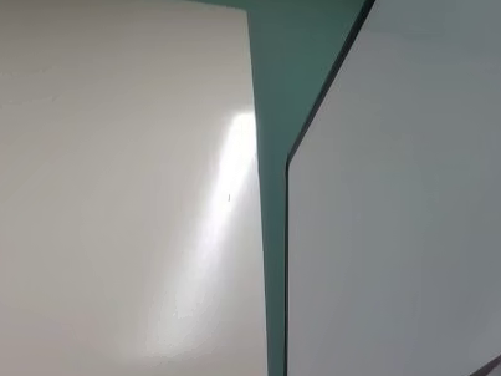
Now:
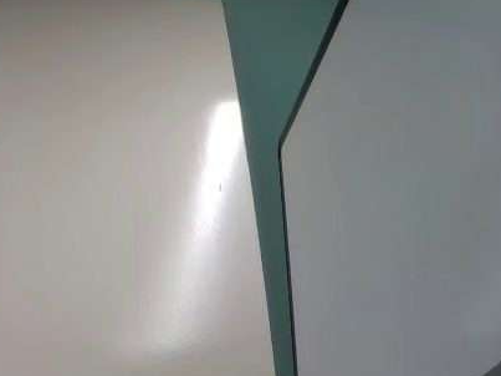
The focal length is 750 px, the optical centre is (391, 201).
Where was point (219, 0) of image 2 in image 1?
[243, 13]
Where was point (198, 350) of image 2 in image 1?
[192, 360]
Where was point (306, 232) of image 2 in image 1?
[307, 250]
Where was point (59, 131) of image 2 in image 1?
[73, 131]
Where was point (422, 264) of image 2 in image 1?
[415, 295]
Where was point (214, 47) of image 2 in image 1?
[234, 59]
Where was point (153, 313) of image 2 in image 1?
[151, 319]
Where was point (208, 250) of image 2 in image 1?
[211, 260]
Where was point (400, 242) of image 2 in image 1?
[397, 270]
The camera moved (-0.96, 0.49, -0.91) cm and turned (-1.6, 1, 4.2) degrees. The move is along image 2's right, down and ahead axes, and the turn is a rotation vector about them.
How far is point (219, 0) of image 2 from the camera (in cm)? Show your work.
Same point in image 1: (243, 13)
Lens distortion: small
With the camera's turn undone = (243, 13) rotated by (1.6, -1, -4.2) degrees = (214, 2)
Disparity in x = 214 - 219 = -5 px, too small to triangulate
Estimated depth ≈ 203.0 cm
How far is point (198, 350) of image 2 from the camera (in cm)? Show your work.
Same point in image 1: (192, 360)
Lens distortion: small
With the camera's turn undone = (192, 360) rotated by (1.6, -1, -4.2) degrees = (191, 354)
Disparity in x = 191 - 198 = -7 px, too small to triangulate
Estimated depth ≈ 140.6 cm
